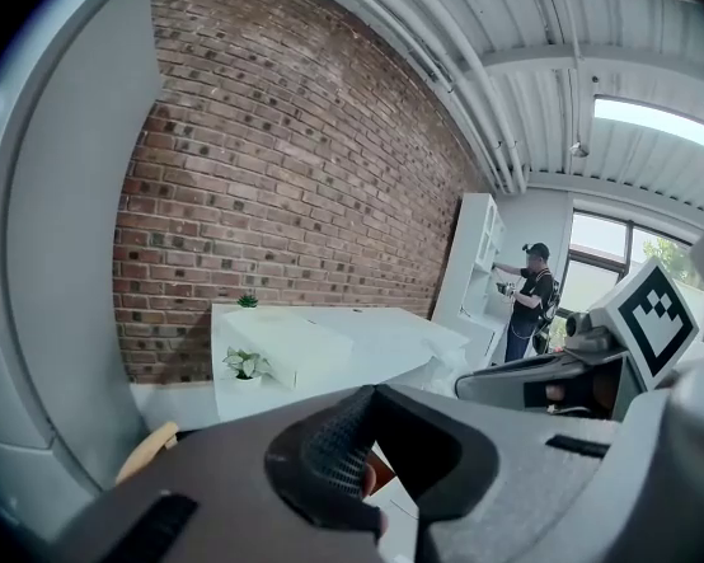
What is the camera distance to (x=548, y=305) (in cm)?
137.7

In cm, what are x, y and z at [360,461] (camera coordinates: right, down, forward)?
(0.2, 9.7, 8.0)

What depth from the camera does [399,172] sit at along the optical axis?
3.879 feet

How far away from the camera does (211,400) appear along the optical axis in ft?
2.42

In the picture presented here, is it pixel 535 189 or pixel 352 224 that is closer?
pixel 352 224

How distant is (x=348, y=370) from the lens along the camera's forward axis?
20.12 inches

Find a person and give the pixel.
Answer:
(530, 299)

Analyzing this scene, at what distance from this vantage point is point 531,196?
209.9cm

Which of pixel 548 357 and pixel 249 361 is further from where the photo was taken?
pixel 249 361

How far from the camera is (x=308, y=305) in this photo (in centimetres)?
101.7

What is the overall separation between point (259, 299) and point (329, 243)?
17.52 inches

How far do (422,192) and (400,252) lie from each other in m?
0.52

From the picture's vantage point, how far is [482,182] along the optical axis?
208.6cm

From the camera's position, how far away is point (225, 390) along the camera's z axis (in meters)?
0.32

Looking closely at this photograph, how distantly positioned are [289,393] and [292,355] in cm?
8.4

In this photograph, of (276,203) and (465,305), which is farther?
(465,305)

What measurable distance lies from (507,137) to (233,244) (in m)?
2.45

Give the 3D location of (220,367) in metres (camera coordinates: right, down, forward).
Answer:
(-0.310, 0.195, 0.383)
